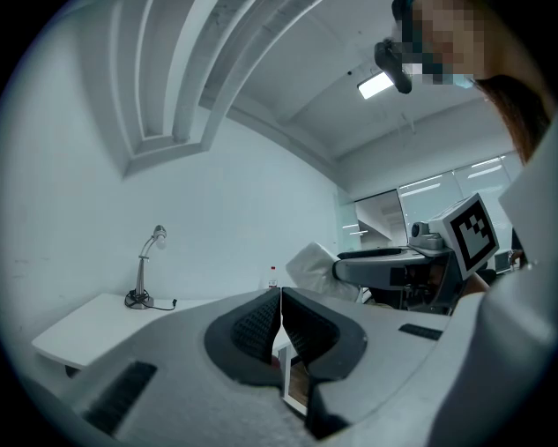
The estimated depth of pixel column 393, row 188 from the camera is 2.04 meters.
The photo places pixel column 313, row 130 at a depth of 2.30 meters.
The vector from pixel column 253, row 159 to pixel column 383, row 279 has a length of 1.38 meters.
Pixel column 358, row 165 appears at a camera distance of 2.55 meters.
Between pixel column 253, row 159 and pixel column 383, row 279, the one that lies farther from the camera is pixel column 253, row 159.
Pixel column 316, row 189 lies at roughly 1.84 meters from the camera.
